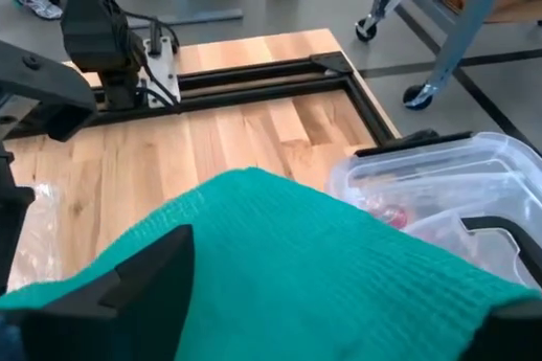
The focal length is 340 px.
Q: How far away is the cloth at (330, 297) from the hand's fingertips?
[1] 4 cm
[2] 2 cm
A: [2]
